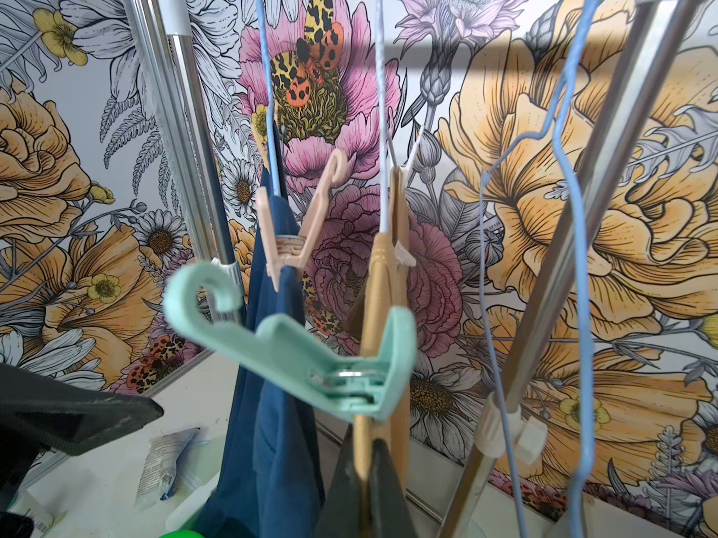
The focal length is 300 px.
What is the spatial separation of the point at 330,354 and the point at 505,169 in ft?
1.186

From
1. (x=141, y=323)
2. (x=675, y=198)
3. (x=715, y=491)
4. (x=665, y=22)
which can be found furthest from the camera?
(x=141, y=323)

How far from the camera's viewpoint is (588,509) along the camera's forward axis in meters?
0.399

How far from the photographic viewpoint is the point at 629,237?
32.9cm

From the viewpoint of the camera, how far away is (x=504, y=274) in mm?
416

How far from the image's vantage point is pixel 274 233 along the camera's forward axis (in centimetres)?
14.8

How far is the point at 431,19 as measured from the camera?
35.5 cm

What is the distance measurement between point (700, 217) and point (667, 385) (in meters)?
0.196

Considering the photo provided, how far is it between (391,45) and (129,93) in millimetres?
510

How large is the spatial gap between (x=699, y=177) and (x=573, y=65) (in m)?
0.155

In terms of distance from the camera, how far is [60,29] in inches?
19.24

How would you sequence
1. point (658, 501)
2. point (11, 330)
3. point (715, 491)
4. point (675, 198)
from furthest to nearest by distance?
1. point (11, 330)
2. point (658, 501)
3. point (715, 491)
4. point (675, 198)

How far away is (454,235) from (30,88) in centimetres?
67.5

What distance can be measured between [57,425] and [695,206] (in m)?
0.526

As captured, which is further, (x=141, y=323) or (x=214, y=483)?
(x=141, y=323)

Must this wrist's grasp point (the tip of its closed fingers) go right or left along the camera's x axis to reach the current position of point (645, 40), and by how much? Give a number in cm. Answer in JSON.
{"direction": "right", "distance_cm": 11.7}

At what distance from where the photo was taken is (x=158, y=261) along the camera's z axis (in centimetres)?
70.7

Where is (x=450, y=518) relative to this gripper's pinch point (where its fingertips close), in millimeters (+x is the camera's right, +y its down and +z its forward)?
(102, 208, 233)

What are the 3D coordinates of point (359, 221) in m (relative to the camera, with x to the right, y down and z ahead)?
(0.001, -0.073, 0.515)

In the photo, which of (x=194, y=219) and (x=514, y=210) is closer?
(x=514, y=210)

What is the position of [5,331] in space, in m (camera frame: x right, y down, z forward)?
(-0.609, 0.101, 0.522)

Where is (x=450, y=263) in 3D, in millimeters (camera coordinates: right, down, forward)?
(138, -6, 455)

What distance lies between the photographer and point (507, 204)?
383mm

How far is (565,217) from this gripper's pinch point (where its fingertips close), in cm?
15.5

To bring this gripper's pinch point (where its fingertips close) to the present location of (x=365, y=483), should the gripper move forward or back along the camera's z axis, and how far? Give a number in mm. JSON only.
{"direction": "back", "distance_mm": 19}

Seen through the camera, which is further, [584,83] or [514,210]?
[514,210]

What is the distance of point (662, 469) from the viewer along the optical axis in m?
0.399
